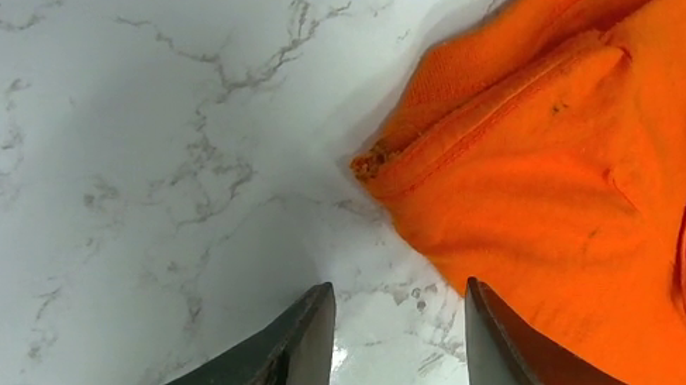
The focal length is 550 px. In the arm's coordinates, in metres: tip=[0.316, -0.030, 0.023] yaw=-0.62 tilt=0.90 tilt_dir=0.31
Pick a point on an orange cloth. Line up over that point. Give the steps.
Orange cloth: pixel (621, 155)
Where the gripper would land: (366, 285)
Offset right in the image: about 0.097 m
Offset up in the image: about 0.034 m
Image right, in the arm's axes = (cos(yaw), sin(yaw)) = (cos(-0.62), sin(-0.62)) = (0.814, -0.581)
Image up, in the arm's axes = (-sin(yaw), cos(yaw)) = (0.581, 0.814)
Move = offset right * image right + offset up * image up = 0.097 * (0.814, -0.581) + 0.034 * (0.581, 0.814) = (0.099, -0.029) m
Goal = tip + move = (0.316, -0.030) + (0.099, -0.029) = (0.415, -0.059) m
Length of the move = sqrt(0.099^2 + (-0.029)^2) = 0.103 m
Lined up before moving (within 0.02 m)? 0.103 >= 0.02, so no
